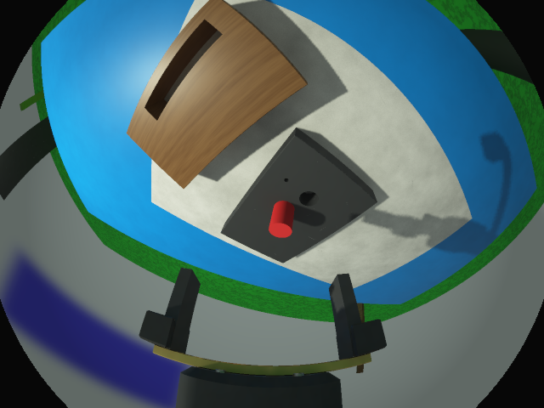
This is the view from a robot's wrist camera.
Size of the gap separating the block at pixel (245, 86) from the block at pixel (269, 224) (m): 0.030 metres
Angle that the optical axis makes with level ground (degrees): 46 degrees
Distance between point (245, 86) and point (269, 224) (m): 0.133 metres
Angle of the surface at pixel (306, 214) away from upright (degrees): 90 degrees
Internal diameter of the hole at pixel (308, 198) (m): 0.021 metres
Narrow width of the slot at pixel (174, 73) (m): 0.022 metres
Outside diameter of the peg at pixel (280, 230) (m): 0.024 metres
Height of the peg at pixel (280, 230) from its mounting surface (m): 0.033 metres
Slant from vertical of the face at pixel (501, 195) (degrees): 90 degrees
